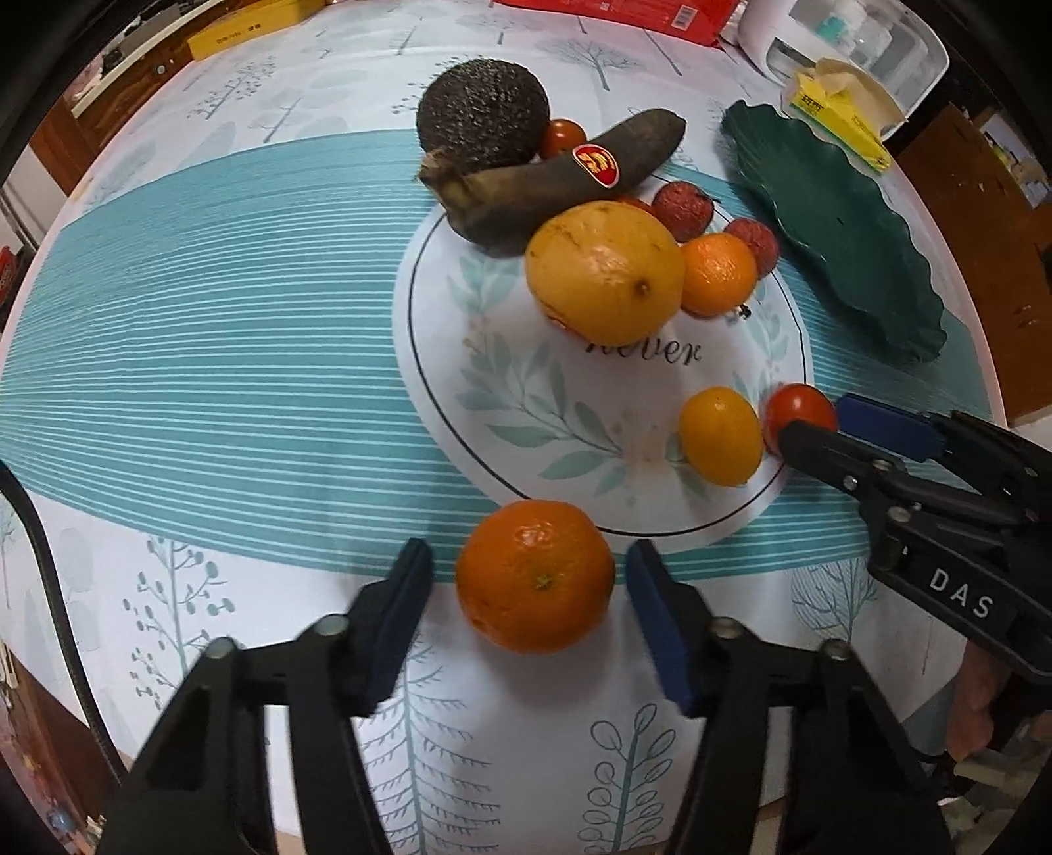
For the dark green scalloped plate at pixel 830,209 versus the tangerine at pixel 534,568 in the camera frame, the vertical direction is up.
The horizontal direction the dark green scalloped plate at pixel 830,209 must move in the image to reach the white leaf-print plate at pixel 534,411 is left.
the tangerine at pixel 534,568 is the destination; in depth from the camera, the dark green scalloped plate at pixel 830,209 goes closer
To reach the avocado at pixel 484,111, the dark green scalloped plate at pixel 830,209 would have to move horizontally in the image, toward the left.
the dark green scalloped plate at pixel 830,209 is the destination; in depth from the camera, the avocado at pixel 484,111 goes farther
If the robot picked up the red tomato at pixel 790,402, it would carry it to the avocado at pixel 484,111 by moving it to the left in the frame.
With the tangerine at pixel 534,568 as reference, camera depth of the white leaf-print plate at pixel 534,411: farther.
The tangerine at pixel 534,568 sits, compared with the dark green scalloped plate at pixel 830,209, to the left in the photo.
